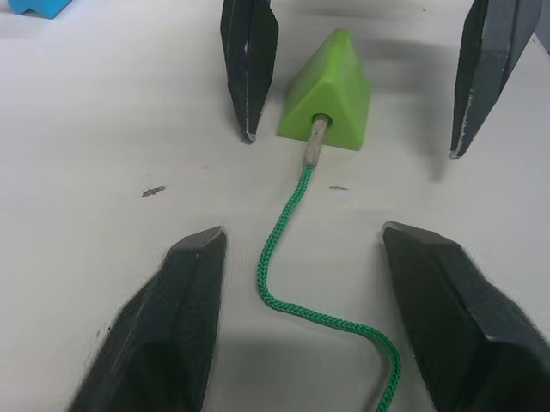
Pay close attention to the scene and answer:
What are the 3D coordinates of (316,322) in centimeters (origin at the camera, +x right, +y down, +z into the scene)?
(1.1, 3.2, 9.1)

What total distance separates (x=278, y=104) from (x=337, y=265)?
0.072 metres

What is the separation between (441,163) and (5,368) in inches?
5.76

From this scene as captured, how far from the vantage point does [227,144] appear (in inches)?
4.93

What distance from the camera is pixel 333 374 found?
0.085 m

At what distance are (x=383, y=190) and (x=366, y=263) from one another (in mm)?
29

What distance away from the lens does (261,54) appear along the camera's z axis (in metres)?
0.117

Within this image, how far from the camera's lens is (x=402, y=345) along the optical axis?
88mm

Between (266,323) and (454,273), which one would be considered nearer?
(454,273)

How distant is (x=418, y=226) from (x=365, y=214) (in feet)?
0.056

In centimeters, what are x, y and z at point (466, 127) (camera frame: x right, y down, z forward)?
(5.8, -2.3, 10.2)

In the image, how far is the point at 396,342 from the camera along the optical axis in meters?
0.089

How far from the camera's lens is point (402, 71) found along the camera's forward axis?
0.148 m

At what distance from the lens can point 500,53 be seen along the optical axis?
9.5cm

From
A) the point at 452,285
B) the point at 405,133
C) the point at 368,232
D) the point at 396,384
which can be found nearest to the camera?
the point at 452,285

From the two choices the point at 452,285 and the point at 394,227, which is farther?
the point at 394,227

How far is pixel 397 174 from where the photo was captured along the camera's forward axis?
0.119 metres

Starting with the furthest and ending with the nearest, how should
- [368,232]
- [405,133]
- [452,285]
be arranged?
1. [405,133]
2. [368,232]
3. [452,285]

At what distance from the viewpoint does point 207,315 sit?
0.238 ft

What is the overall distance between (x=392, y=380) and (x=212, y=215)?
69 mm

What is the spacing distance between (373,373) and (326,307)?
0.79 inches

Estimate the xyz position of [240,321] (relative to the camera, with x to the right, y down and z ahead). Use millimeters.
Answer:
(-10, 32, 91)
